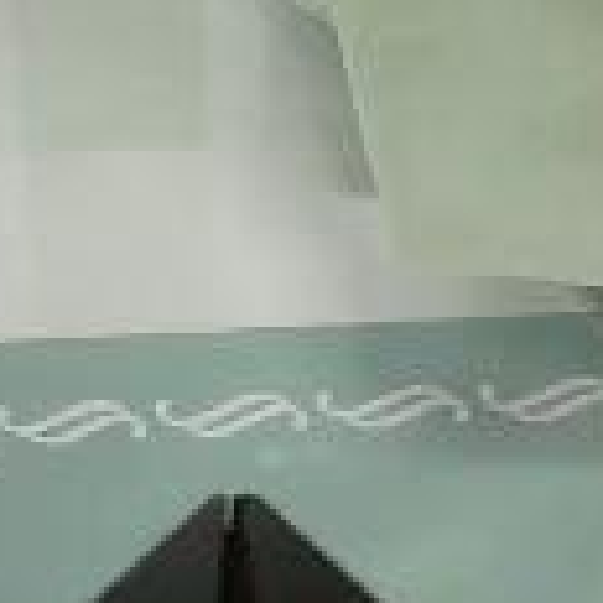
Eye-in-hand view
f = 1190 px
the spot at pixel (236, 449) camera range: 27.5 centimeters
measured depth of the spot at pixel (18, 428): 27.0 centimeters
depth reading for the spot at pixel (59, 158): 26.3 centimeters
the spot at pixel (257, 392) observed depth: 27.4 centimeters
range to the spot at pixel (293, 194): 26.8 centimeters
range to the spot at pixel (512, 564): 28.4 centimeters
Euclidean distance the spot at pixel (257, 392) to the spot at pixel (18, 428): 5.6 centimeters
